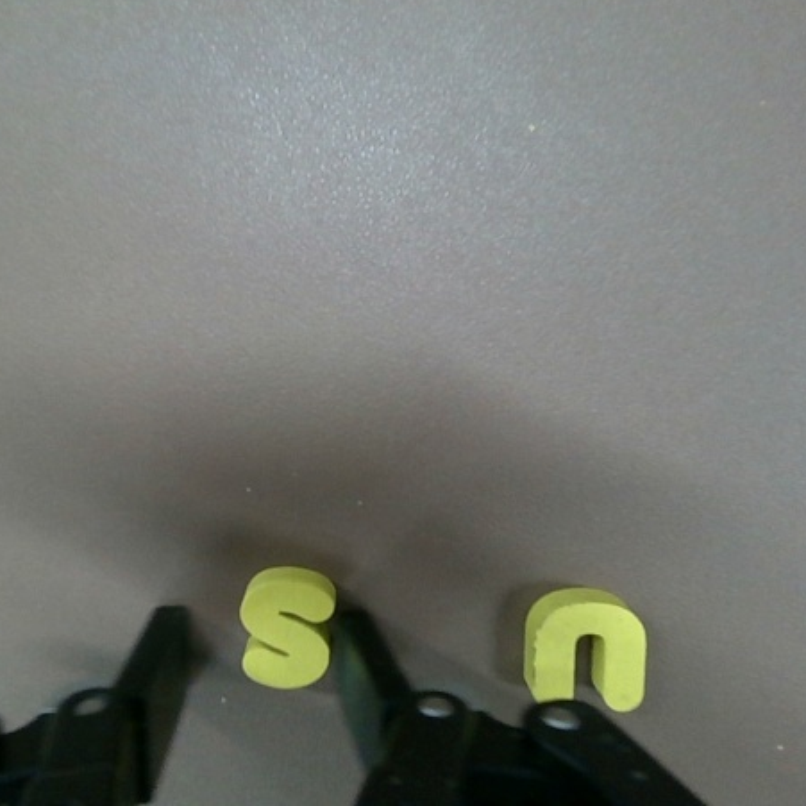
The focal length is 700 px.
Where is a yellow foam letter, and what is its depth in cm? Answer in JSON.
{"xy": [570, 613], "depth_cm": 14.4}
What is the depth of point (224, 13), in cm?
14.0
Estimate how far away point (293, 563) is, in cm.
15.2
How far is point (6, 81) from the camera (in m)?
0.14
